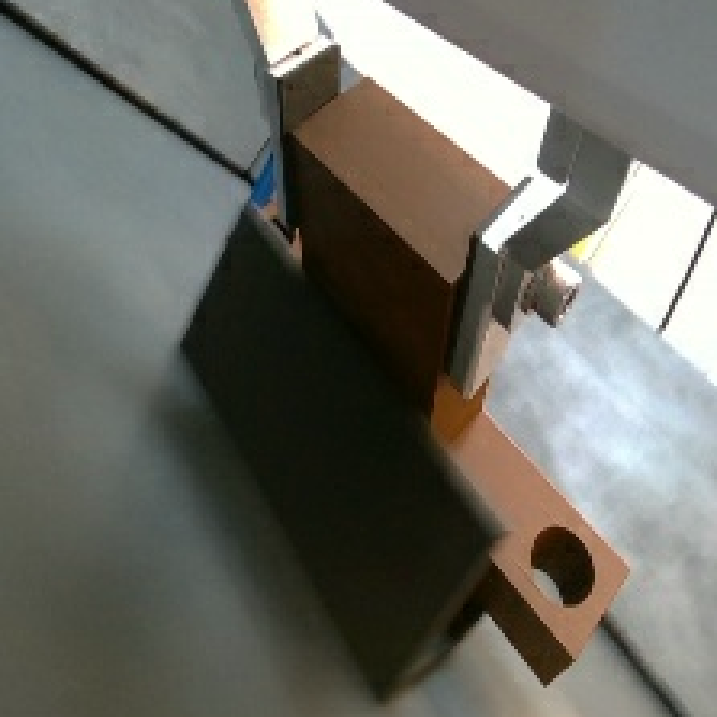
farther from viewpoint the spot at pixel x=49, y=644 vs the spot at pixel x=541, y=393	The spot at pixel x=541, y=393
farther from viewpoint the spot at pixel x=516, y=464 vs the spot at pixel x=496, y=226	The spot at pixel x=516, y=464
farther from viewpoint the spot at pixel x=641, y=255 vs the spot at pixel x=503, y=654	The spot at pixel x=641, y=255
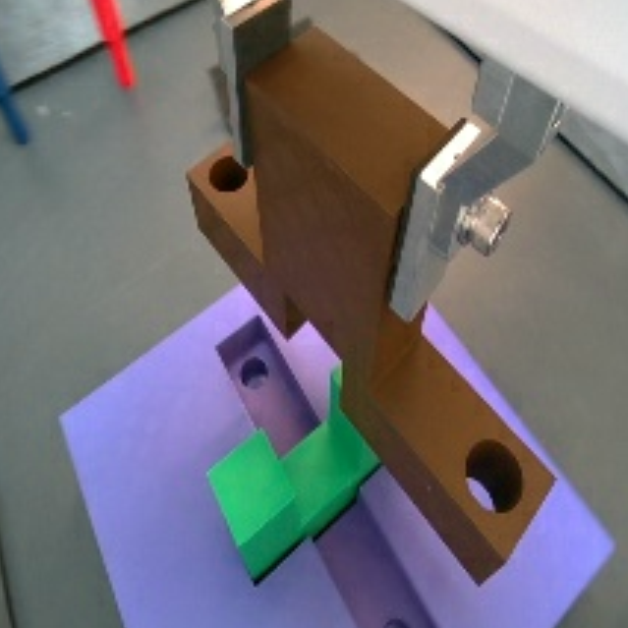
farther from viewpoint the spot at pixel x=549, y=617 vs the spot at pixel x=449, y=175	The spot at pixel x=549, y=617
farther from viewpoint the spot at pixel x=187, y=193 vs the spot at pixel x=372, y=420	The spot at pixel x=187, y=193
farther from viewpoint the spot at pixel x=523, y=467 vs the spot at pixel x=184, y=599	The spot at pixel x=184, y=599
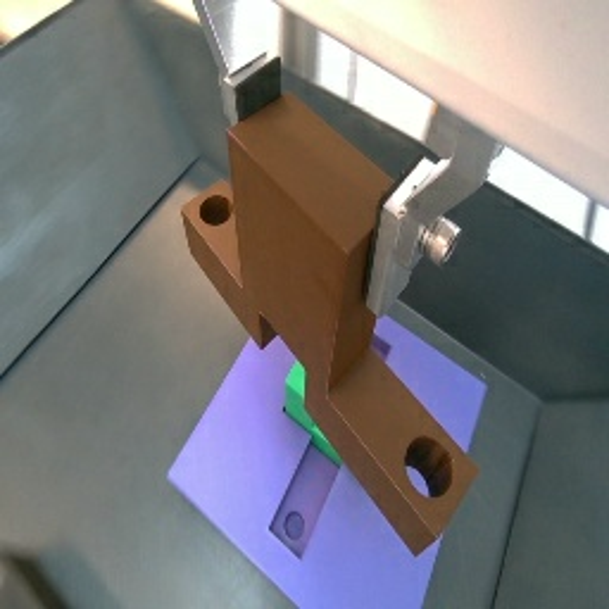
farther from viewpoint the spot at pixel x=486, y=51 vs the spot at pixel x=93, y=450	The spot at pixel x=93, y=450
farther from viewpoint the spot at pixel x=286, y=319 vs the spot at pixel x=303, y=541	The spot at pixel x=303, y=541
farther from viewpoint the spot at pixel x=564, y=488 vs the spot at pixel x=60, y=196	The spot at pixel x=60, y=196
